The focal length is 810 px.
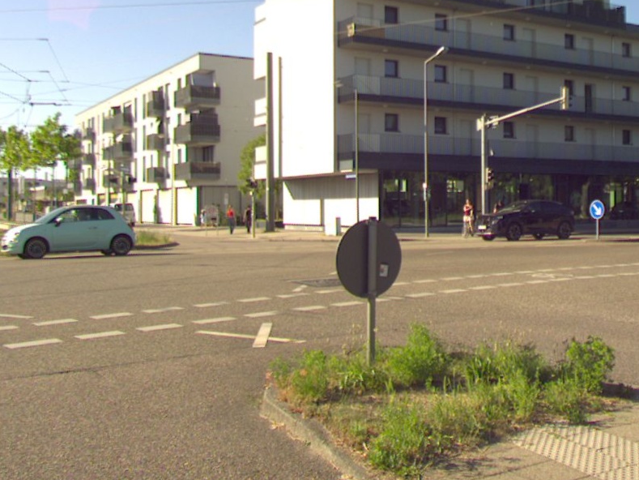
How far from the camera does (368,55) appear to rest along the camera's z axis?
42546mm

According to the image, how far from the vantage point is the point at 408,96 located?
43730 millimetres

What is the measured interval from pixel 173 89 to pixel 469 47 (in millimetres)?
34594

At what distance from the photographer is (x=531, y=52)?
47848 millimetres

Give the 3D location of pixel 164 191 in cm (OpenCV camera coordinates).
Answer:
(-1382, -427, 7532)

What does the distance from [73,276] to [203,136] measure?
162ft

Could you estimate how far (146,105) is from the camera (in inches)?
3131

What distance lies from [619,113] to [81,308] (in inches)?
1832

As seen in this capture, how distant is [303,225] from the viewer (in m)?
50.1

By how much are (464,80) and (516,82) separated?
3834 millimetres

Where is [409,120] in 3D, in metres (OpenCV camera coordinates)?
(4.96, -6.34, 43.81)

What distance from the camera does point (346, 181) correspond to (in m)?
45.1

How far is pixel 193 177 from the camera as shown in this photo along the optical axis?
63879mm

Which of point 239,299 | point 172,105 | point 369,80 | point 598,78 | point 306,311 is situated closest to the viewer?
point 306,311

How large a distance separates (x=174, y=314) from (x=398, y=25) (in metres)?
35.6

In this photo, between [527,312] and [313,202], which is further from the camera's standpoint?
[313,202]

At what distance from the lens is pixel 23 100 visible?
4389cm

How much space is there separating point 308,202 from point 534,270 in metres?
34.3

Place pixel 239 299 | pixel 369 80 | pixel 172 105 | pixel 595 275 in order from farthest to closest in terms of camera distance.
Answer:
pixel 172 105 → pixel 369 80 → pixel 595 275 → pixel 239 299

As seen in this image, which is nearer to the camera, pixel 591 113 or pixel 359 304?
pixel 359 304

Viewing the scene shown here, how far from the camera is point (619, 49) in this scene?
167 ft

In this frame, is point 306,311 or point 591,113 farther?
point 591,113

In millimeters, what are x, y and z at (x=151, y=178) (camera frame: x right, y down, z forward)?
(-14688, -5365, 74506)
